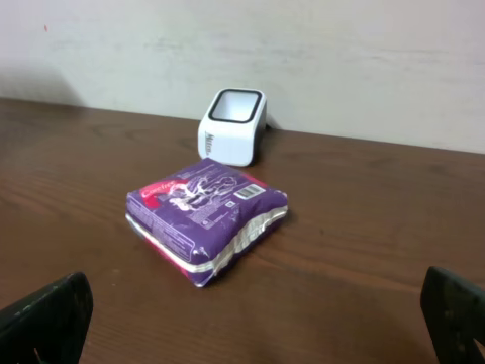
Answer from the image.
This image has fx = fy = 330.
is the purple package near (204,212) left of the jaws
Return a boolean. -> True
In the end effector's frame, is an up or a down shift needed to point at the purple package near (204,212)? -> Down.
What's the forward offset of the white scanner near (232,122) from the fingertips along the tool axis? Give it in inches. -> 15.9 inches.
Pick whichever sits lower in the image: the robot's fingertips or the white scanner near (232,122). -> The robot's fingertips.
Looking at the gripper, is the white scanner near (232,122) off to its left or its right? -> Left.
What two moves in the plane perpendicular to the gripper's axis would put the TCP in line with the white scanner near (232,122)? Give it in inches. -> Left: 1.2 inches; down: 2.1 inches.
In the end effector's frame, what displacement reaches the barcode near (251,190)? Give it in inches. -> Left: 0.1 inches; down: 3.1 inches; forward: 9.2 inches.
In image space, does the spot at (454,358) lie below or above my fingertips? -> Below.
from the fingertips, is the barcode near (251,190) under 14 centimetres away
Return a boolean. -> False
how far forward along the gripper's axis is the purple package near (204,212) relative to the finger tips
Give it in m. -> 0.195 metres.
